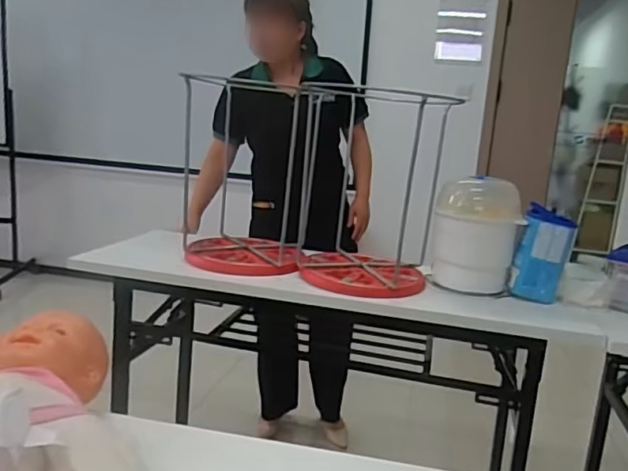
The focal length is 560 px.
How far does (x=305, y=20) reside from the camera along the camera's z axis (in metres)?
1.83

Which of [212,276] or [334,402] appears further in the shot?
[334,402]

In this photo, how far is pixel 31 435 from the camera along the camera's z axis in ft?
1.75

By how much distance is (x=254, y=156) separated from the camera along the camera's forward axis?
198.4cm

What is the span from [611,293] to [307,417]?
50.47 inches

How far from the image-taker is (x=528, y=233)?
1353mm

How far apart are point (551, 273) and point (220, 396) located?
6.000ft

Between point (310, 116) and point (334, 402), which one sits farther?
point (334, 402)

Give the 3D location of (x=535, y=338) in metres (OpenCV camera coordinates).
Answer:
(0.492, 0.229, 1.211)

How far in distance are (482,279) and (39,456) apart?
3.631ft

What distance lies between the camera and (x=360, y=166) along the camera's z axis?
204.4cm

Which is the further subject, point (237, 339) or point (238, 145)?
point (237, 339)

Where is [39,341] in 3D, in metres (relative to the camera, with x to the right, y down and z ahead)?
(-0.303, 0.117, 0.644)

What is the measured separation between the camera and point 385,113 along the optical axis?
7.361ft

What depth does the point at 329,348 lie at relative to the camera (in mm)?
2113

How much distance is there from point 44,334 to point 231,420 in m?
2.19

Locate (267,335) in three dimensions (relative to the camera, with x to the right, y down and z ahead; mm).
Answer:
(-175, 379, 2147)

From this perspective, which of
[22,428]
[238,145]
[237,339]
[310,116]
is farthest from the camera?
[237,339]

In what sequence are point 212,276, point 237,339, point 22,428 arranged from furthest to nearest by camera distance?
point 237,339
point 212,276
point 22,428

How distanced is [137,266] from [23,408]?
2.776ft

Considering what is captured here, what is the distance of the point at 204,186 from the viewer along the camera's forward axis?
1939 mm

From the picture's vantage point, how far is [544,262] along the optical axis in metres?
1.33

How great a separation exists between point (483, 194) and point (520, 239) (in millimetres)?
151
